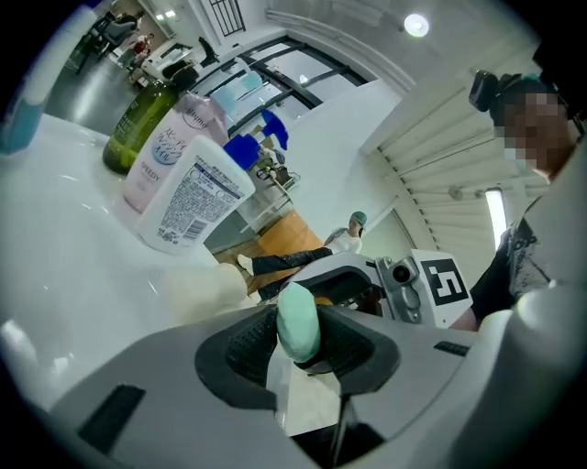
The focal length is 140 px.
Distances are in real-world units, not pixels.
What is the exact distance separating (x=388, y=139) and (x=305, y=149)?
137.0 cm

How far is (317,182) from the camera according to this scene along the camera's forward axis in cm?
221.1

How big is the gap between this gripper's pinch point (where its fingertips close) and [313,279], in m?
0.051

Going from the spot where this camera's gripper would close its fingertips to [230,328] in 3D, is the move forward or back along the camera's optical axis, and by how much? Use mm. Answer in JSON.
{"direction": "back", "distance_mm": 45}

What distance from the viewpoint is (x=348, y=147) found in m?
2.109

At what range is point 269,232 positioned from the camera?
2.216 m

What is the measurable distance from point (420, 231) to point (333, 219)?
1821 millimetres

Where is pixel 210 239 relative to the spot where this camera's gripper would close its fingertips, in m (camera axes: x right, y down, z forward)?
(-0.840, -0.041, 1.117)

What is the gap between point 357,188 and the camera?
7.230 ft

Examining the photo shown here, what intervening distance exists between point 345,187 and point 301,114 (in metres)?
1.887

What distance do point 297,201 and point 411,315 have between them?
2.259 meters

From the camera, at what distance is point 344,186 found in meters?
2.207

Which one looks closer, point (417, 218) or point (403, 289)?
point (403, 289)

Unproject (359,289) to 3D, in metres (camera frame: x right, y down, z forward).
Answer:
(0.084, 0.069, 0.170)

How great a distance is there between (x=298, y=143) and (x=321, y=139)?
408 mm

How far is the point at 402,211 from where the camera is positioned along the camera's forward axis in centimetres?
229.4

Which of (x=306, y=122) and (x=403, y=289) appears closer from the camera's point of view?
(x=403, y=289)

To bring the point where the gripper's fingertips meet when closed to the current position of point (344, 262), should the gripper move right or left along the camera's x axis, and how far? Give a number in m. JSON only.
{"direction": "right", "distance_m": 0.054}

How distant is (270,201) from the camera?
1924 mm

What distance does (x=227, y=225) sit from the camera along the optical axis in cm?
163.8

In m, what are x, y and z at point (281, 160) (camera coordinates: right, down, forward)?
(-0.205, -1.061, 1.745)

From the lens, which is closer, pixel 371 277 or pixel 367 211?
pixel 371 277

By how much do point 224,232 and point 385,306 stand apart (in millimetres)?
1678

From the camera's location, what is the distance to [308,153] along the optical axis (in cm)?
214.5

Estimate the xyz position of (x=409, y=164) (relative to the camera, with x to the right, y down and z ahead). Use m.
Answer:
(1.800, -1.179, 1.693)
